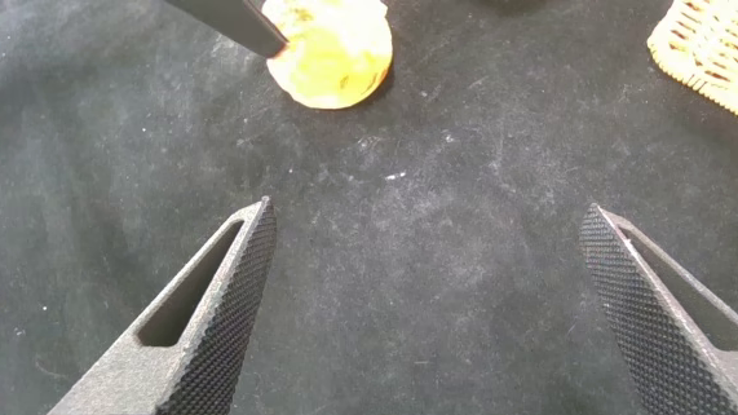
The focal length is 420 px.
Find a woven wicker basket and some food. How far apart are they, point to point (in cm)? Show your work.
Woven wicker basket: at (730, 45), depth ≈ 18.5 cm
Food: at (328, 69), depth ≈ 23.2 cm
Gap in the image plane ≈ 18.6 cm
Depth gap = 23.2 - 18.5 = 4.7 cm
Straight-line distance = sqrt(gap in the image plane^2 + depth gap^2) = sqrt(18.6^2 + 4.7^2) = 19.2 cm
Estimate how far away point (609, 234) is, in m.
0.11
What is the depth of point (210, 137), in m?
0.28
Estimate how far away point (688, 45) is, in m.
0.20
